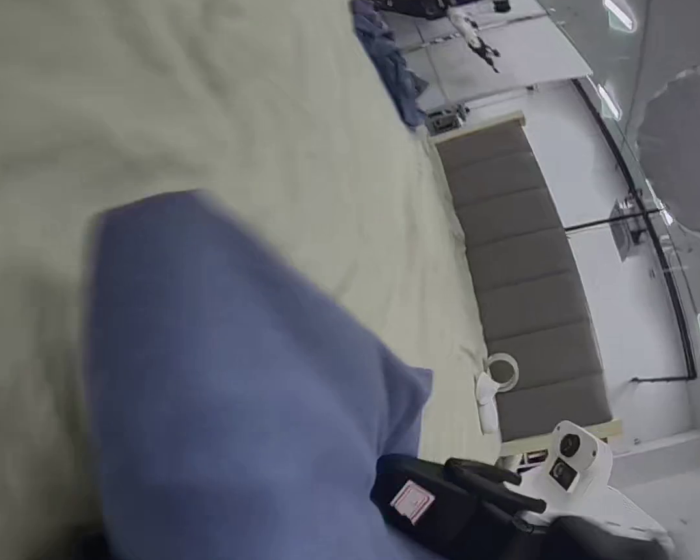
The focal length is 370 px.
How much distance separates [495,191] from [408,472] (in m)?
1.215

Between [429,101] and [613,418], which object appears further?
[429,101]

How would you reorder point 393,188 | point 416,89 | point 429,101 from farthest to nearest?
point 429,101 > point 416,89 > point 393,188

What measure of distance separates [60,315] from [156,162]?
2.59 inches

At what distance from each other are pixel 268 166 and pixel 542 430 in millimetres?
1043

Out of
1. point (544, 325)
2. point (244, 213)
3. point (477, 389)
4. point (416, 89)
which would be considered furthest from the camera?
point (544, 325)

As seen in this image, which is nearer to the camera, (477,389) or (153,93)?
(153,93)

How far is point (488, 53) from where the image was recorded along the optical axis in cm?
230.3

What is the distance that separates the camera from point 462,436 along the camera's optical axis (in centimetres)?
47.2

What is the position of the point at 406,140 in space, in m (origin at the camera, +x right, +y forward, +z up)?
(0.107, 0.708, 0.281)

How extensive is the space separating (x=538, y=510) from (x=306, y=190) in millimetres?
229

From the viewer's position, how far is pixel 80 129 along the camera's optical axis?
8.9 centimetres

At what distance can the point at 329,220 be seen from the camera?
0.245 metres

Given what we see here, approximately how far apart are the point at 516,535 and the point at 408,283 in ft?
0.931

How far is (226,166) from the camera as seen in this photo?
0.510ft

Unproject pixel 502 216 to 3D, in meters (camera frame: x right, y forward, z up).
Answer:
(0.506, 1.174, 0.229)

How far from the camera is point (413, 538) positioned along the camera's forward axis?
15.7 cm

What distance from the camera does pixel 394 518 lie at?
0.537 ft

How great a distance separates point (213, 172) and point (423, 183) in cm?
62.9

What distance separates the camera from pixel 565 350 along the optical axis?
955mm

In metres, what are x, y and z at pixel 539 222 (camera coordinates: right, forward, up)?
(0.616, 1.114, 0.212)

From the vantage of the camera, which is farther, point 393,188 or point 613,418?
point 613,418

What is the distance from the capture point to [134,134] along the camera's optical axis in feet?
0.361
